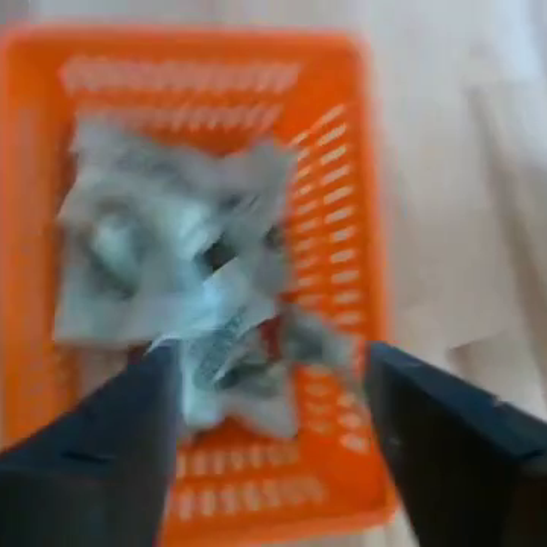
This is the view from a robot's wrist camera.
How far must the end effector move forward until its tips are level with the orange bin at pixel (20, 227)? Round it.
0.04 m
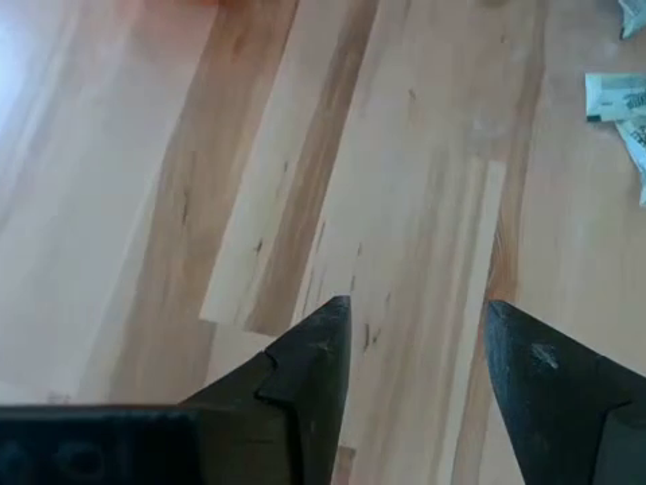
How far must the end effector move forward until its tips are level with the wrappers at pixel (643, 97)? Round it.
0.15 m
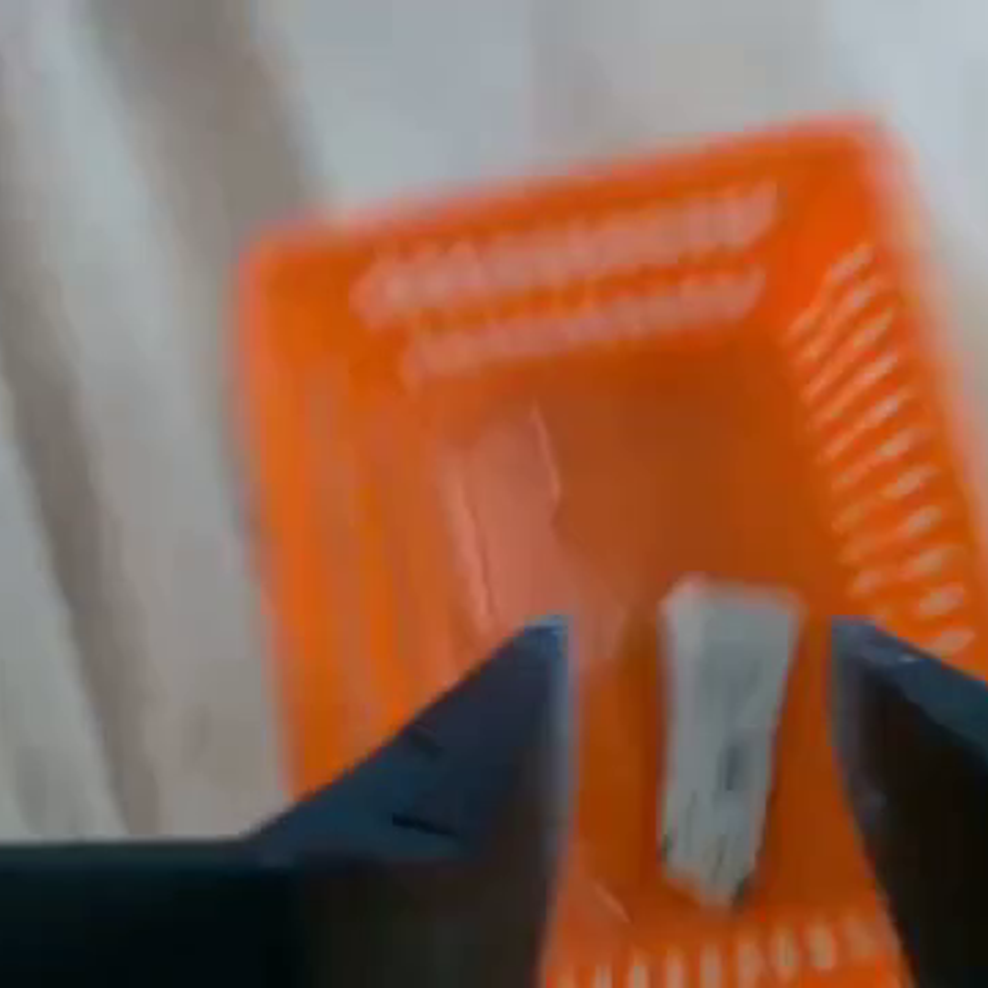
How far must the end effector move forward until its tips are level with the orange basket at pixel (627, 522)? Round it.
0.09 m
